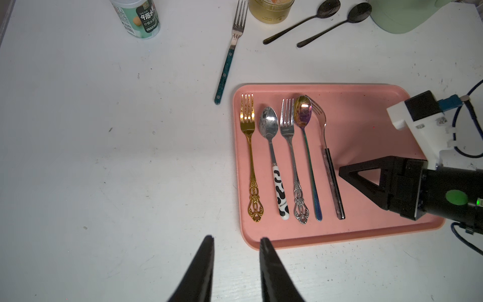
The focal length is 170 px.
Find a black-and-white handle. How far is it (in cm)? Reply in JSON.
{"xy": [277, 179], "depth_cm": 28.7}
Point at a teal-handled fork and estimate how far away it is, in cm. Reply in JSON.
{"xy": [239, 28], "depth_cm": 36.3}
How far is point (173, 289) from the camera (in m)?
0.246
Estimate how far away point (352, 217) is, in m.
0.296
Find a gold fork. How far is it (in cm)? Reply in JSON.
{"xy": [247, 111], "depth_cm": 31.0}
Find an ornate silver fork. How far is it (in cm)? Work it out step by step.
Position in the image: (300, 211)
Edge pixels: (284, 99), (301, 223)
Apparent size = sqrt((301 - 284)^2 + (223 - 99)^2) = 125 px
Real size ≈ 21.5 cm
Depth = focal length * real size / apparent size = 170 * 21.5 / 125 = 29.2 cm
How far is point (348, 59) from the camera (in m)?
0.378
